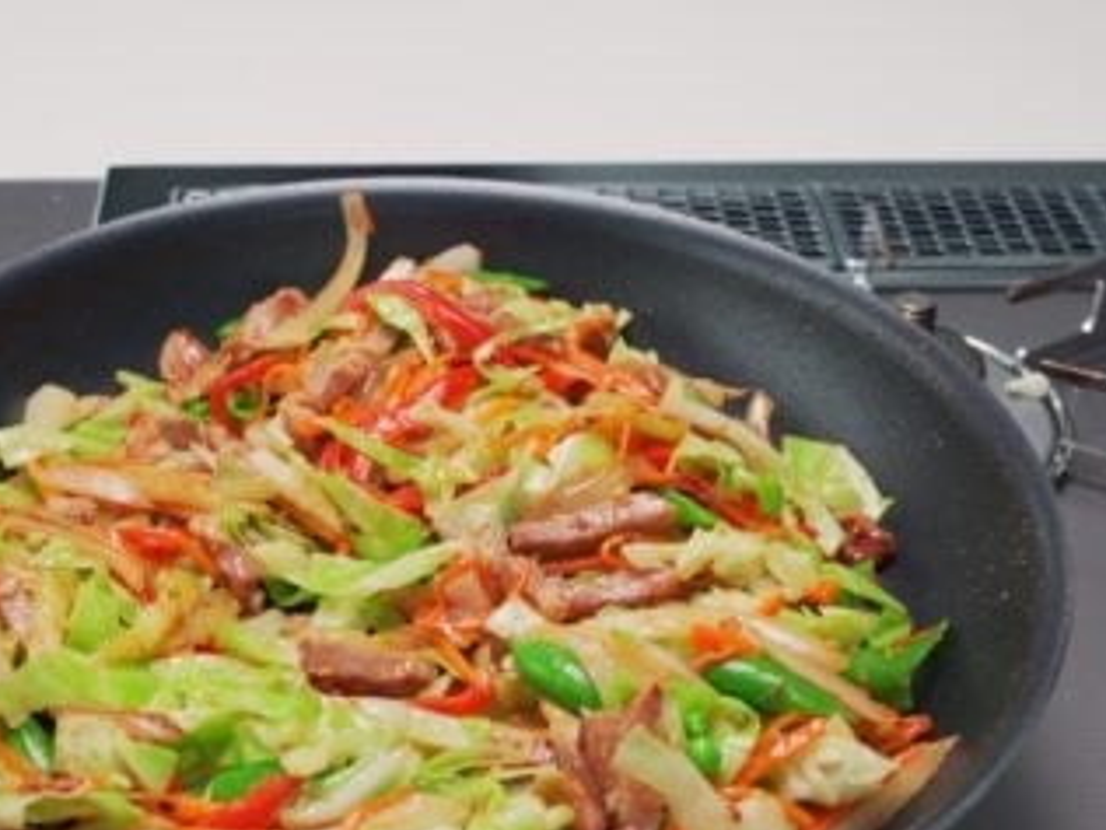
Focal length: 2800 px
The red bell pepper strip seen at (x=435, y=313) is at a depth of 27.3 in.
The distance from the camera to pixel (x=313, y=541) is 25.4 in.
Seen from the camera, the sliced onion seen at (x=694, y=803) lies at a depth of 21.6 in.
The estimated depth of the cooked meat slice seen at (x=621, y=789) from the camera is 21.7 in.
